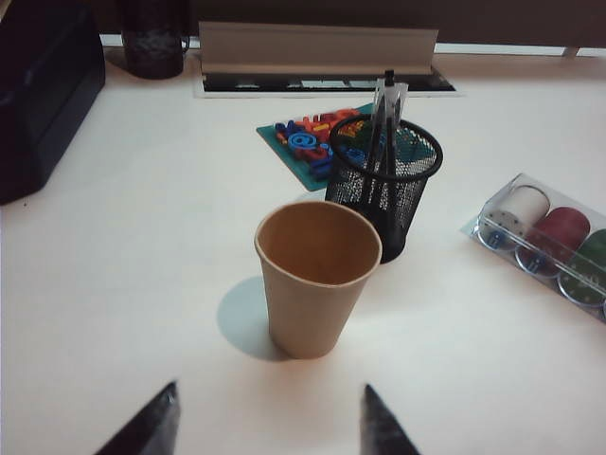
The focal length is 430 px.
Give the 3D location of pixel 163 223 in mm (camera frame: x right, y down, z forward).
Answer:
(-132, -5, 385)

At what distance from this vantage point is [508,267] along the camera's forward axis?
0.393 meters

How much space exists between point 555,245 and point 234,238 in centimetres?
27.6

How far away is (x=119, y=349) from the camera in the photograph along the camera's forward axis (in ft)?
0.966

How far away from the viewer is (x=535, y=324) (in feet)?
1.146

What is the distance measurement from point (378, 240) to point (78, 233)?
10.19 inches

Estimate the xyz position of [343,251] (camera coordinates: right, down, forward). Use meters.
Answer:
(0.022, 0.016, 0.297)

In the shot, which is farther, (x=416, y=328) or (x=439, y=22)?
(x=439, y=22)

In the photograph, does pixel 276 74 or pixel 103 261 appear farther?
pixel 276 74

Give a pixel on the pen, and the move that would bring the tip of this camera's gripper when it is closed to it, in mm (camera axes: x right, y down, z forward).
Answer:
[388,84], offset (70, -150, 240)

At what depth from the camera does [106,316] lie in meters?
0.312

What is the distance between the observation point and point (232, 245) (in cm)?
37.5

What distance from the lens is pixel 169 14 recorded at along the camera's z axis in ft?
1.781

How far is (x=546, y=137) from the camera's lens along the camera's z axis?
579 millimetres

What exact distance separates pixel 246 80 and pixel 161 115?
0.482ft

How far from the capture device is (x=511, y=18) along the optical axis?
73.4cm

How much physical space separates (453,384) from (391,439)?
24.9 cm

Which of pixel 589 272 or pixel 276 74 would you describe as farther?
pixel 276 74
